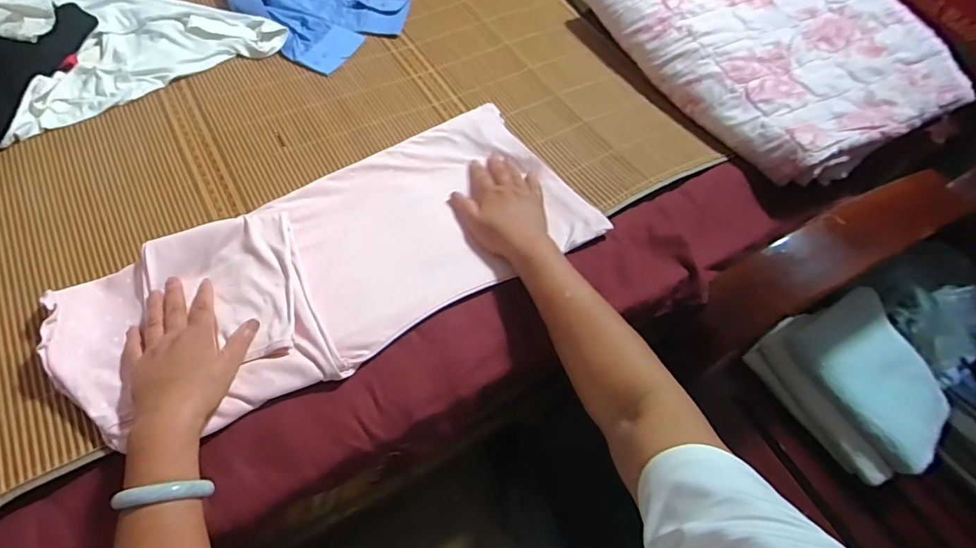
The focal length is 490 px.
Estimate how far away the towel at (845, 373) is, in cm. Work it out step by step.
Endpoints: (787, 318), (925, 471)
Actual size ~ 26.4 cm
Size in the image = sqrt((925 - 787)**2 + (471 - 318)**2) = 206 px
Distance from the camera = focal length * actual size / size in the image = 490 * 26.4 / 206 = 62.8 cm
